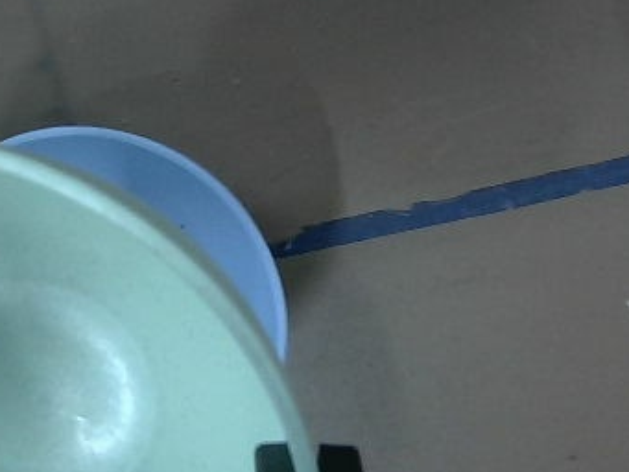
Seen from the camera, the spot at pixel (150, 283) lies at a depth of 181 millimeters.
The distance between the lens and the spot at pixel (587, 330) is 336 millimeters.
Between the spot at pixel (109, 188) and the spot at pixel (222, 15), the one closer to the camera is the spot at pixel (109, 188).
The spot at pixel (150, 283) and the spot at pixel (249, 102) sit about 151 millimeters from each other.
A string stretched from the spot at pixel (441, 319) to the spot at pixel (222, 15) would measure 143 millimeters.
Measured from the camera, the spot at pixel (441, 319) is 338 millimeters away.
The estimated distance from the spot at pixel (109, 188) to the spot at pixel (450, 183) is 197 millimeters.
